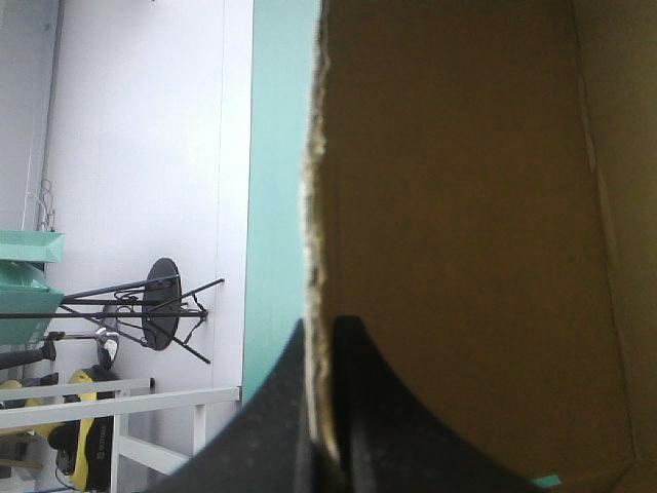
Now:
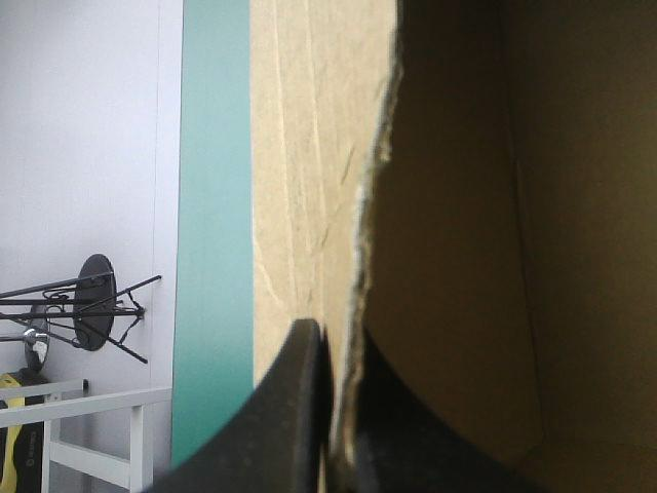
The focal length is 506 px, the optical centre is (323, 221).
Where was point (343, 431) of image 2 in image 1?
on the gripper
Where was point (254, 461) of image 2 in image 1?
on the gripper
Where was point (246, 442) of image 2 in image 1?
on the gripper
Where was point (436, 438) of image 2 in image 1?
on the gripper
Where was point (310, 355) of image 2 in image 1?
on the gripper
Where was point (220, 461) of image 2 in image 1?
on the gripper
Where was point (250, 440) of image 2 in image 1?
on the gripper
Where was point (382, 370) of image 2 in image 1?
on the gripper
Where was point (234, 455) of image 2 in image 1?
on the gripper
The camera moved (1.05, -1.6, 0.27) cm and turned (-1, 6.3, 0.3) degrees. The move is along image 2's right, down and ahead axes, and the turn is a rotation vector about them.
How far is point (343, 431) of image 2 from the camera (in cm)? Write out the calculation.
Match in image 1: it moves with the camera, so can't triangulate
Depth by eye ≈ 7.6 cm
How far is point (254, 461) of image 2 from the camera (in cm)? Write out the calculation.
Match in image 1: it moves with the camera, so can't triangulate
Depth by eye ≈ 6.5 cm
